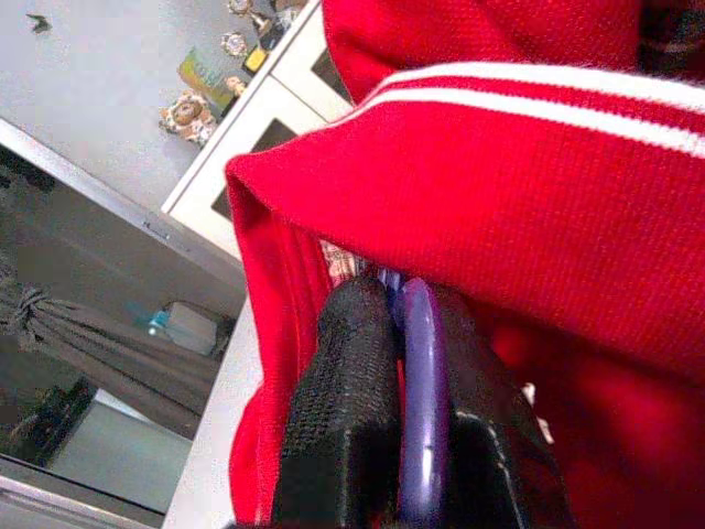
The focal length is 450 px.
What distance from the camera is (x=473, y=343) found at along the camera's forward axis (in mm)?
71

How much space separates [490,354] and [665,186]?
36 mm

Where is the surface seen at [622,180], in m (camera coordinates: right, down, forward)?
(0.041, -0.013, 0.068)

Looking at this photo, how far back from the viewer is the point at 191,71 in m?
1.11

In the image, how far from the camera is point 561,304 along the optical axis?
3.03 inches

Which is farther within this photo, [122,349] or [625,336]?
[122,349]

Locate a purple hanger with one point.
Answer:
(421,386)

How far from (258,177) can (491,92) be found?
0.210ft

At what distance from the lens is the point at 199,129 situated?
1.11m

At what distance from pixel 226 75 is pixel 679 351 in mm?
1238

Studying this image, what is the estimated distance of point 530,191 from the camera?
7.5cm

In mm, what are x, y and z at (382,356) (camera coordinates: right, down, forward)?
(4, 14, 68)

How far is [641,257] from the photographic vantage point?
68 mm

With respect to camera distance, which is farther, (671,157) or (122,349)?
(122,349)

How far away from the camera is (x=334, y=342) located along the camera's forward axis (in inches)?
2.78

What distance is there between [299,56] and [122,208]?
62.5 cm

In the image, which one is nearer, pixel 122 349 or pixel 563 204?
pixel 563 204

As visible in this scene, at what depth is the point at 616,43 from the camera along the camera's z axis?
0.288 ft
